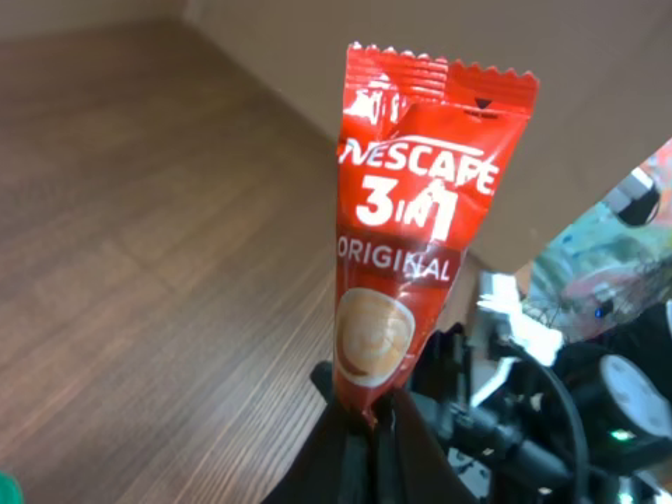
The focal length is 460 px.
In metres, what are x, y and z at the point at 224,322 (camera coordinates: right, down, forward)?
(-0.119, 0.076, 0.502)

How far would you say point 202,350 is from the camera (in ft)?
1.54

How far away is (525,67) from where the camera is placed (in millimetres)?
675

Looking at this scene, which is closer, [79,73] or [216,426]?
[216,426]

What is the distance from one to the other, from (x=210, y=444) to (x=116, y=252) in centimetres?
22.0

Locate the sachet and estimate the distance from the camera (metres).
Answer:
[412,210], 0.080 metres

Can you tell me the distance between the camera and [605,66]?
0.63 metres

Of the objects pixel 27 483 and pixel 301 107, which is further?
pixel 301 107

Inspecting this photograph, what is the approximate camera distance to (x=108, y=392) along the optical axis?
40.5 centimetres

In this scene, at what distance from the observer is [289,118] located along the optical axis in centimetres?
82.4

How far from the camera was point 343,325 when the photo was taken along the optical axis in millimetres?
82

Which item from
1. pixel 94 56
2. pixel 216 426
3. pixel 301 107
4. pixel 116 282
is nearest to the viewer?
pixel 216 426

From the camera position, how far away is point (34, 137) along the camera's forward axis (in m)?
0.53

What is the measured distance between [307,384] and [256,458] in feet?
0.33

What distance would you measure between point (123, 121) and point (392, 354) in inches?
24.92

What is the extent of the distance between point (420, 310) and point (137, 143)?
1.979 ft

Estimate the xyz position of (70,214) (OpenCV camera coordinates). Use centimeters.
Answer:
(-27.3, -3.8, 49.1)

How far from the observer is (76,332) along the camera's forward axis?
1.383ft
